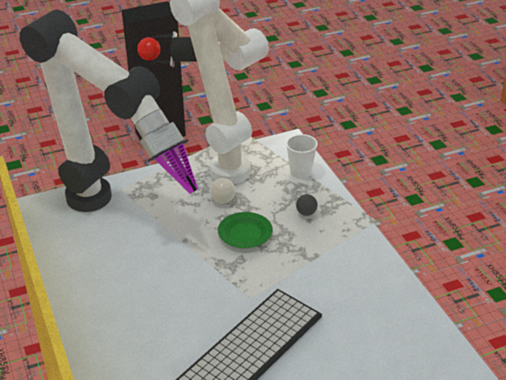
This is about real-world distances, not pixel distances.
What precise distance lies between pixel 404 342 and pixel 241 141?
28.06 inches

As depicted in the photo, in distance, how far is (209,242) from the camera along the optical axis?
7.266 ft

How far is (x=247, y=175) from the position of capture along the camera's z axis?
2.410 metres

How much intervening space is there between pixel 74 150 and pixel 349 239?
729 mm

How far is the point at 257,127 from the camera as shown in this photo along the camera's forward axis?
13.083 ft

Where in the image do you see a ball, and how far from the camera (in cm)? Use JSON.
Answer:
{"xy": [306, 204], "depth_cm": 225.4}

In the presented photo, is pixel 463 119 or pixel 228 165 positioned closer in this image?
pixel 228 165

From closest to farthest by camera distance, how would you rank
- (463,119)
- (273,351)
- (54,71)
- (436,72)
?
(273,351)
(54,71)
(463,119)
(436,72)

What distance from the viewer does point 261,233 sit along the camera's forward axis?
7.327ft

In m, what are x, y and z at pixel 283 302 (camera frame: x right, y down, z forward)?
(0.070, 0.260, 2.025)

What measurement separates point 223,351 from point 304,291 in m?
0.271

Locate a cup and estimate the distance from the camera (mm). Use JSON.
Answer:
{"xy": [301, 154], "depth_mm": 2352}

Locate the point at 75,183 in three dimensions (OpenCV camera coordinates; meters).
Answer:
(-0.457, -0.017, 2.264)

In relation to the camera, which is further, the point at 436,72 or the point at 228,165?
the point at 436,72

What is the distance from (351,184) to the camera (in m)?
3.655

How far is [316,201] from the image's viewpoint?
2274mm

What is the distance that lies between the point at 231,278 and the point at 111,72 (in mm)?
566

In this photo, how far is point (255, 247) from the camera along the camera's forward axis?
86.58 inches

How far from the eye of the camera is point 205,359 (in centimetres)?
189.5
